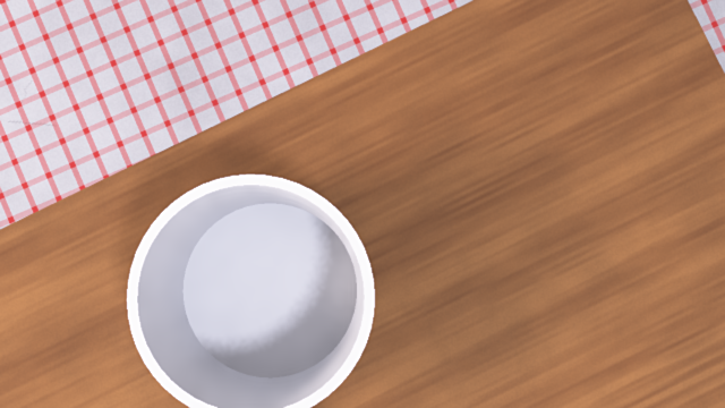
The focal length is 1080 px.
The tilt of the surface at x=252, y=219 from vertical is 90°.
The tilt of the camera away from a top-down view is 3°.
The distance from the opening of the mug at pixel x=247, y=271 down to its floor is 3.1 inches.
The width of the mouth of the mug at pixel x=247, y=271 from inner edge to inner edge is 3.2 inches.
